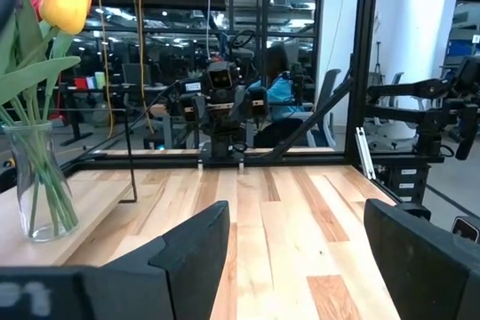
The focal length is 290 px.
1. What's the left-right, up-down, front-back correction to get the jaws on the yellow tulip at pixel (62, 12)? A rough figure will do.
left: 8 inches / up: 4 inches / forward: 8 inches
